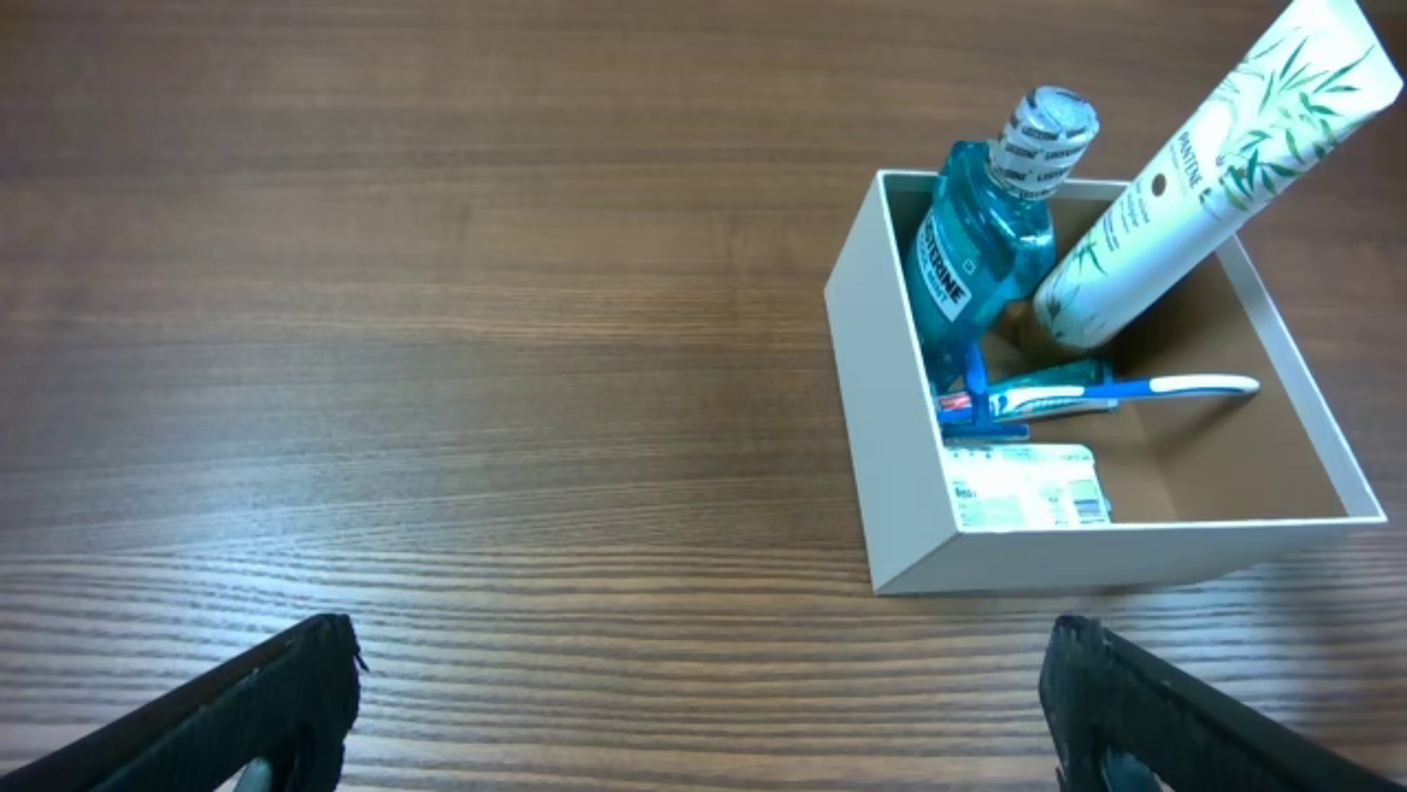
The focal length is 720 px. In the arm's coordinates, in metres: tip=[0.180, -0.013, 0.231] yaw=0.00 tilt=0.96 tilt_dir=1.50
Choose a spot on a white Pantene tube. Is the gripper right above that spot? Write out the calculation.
White Pantene tube: at (1311, 84)
Where the gripper would land: (642, 743)
Offset right in the picture ≈ 0.236 m
Offset up in the picture ≈ 0.217 m
Picture right, in the arm's axes = (cos(yaw), sin(yaw)) = (cos(0.00), sin(0.00)) = (1.000, 0.000)
Picture up, in the arm's axes = (-sin(yaw), cos(yaw)) = (0.000, 1.000)
Move = offset right × picture right + offset up × picture up = 0.236 × (1.000, 0.000) + 0.217 × (0.000, 1.000) = (0.236, 0.217) m
Target = tip + move = (0.180, -0.013) + (0.236, 0.217) = (0.416, 0.204) m
Length of the move = √(0.236² + 0.217²) = 0.321 m
Lined up (within 0.02 m)? 0.321 ≥ 0.02, so no
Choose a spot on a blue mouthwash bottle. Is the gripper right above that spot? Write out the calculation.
Blue mouthwash bottle: at (979, 260)
Where the gripper would land: (642, 743)
Offset right in the picture ≈ 0.135 m
Offset up in the picture ≈ 0.187 m
Picture right, in the arm's axes = (cos(yaw), sin(yaw)) = (cos(0.00), sin(0.00)) = (1.000, 0.000)
Picture up, in the arm's axes = (-sin(yaw), cos(yaw)) = (0.000, 1.000)
Move = offset right × picture right + offset up × picture up = 0.135 × (1.000, 0.000) + 0.187 × (0.000, 1.000) = (0.135, 0.187) m
Target = tip + move = (0.180, -0.013) + (0.135, 0.187) = (0.315, 0.174) m
Length of the move = √(0.135² + 0.187²) = 0.231 m
Lined up (within 0.02 m)? 0.231 ≥ 0.02, so no
